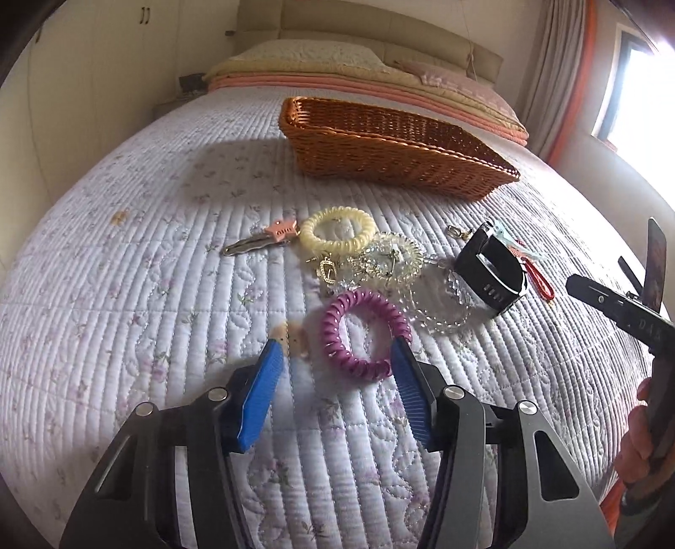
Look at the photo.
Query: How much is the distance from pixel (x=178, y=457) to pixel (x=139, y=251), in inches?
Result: 5.9 inches
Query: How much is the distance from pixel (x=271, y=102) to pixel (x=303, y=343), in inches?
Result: 26.4 inches
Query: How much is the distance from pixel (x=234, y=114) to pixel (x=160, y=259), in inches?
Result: 17.2 inches
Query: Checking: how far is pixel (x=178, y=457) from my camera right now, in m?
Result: 0.080 meters
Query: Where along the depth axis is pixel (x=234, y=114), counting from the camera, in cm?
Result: 43.1 centimeters
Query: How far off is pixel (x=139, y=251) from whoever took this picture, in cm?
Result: 15.6 centimeters
